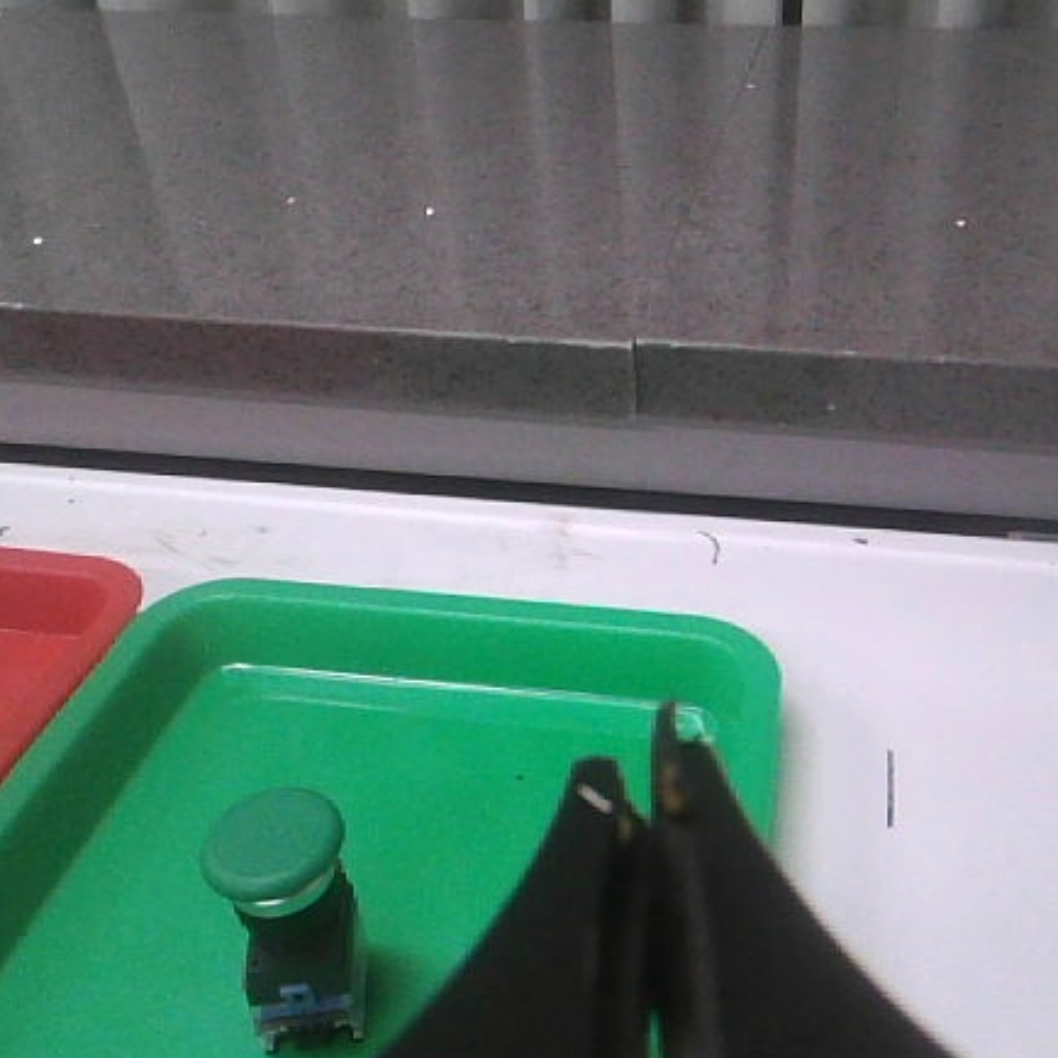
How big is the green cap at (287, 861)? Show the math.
Physical span ≈ 3.5 cm
Opposite edges: (233, 807), (319, 893)
Apparent span = sqrt((319 - 233)^2 + (893 - 807)^2) = 122 px
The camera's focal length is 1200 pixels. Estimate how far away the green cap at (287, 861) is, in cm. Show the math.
Distance = focal length * physical span / apparent span = 1200 * 3.5 / 122 = 34.4 cm
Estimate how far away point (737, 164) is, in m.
0.748
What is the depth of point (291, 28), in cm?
107.6
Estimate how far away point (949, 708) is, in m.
0.477
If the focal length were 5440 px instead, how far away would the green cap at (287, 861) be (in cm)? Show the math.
Distance = focal length * physical span / apparent span = 5440 * 3.5 / 122 = 156.1 cm
